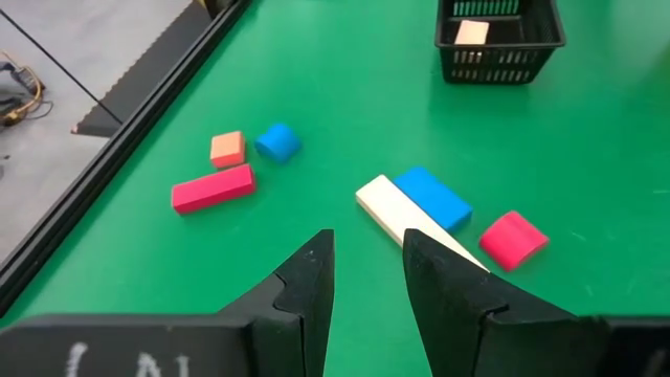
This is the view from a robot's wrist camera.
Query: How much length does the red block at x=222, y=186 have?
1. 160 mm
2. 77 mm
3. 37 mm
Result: 2
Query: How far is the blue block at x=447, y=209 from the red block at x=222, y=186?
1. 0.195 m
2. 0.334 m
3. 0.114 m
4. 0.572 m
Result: 1
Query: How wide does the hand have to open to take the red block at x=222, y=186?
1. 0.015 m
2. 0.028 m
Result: 2
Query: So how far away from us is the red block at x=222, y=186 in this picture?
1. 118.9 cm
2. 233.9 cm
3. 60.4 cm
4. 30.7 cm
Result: 4
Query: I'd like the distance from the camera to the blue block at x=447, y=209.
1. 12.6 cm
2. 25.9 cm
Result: 2
